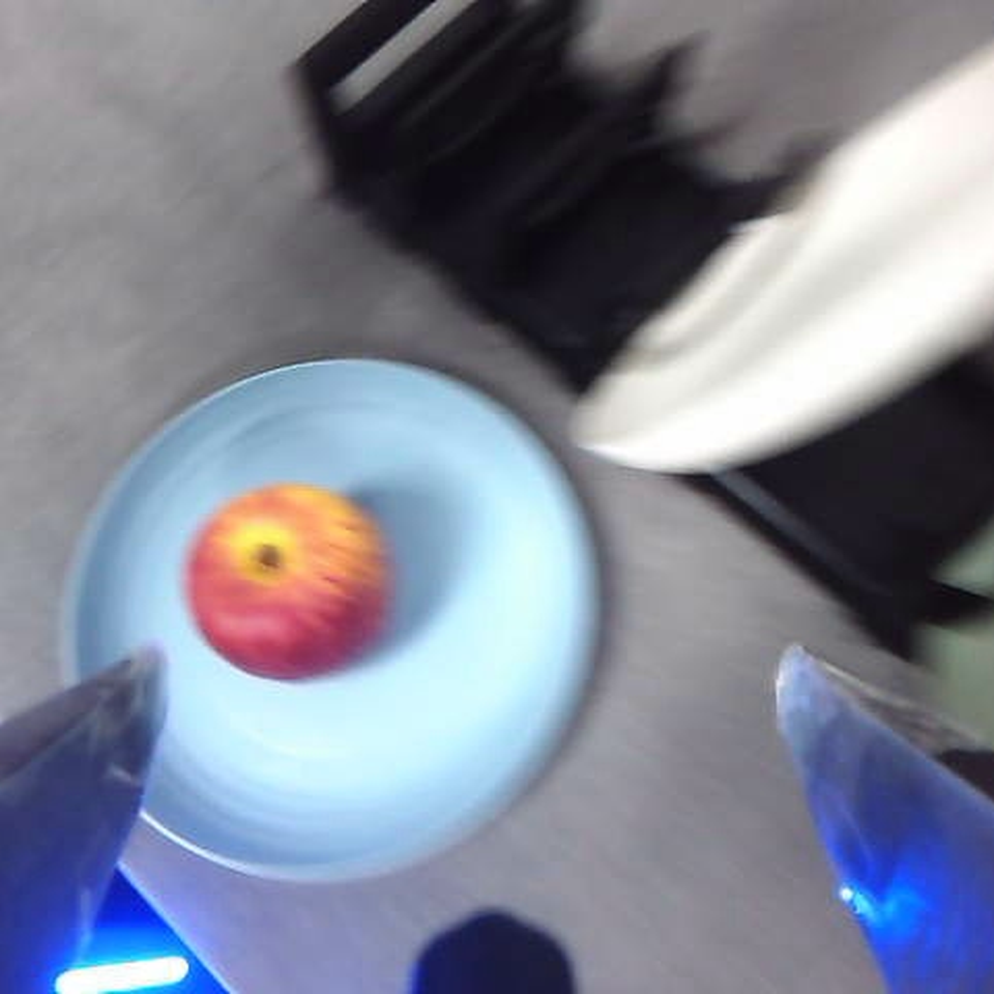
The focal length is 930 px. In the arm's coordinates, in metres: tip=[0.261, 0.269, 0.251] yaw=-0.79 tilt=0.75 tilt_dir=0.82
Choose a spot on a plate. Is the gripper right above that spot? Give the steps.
Plate: at (464, 622)
Spot straight below the gripper: (492, 787)
Gap right in the picture ~ -0.012 m
Gap up in the picture ~ 0.062 m
Picture right, in the arm's axes = (cos(yaw), sin(yaw)) = (cos(-0.79), sin(-0.79)) = (0.704, -0.710)
Picture up, in the arm's axes = (-sin(yaw), cos(yaw)) = (0.710, 0.704)
Move = gap right * picture right + gap up * picture up = -0.012 * (0.704, -0.710) + 0.062 * (0.710, 0.704) = (0.036, 0.052) m
Goal = tip + move = (0.261, 0.269) + (0.036, 0.052) = (0.297, 0.321) m
Distance to move = sqrt(0.036**2 + 0.052**2) = 0.063 m
Lined up (within 0.02 m)? 0.063 >= 0.02, so no
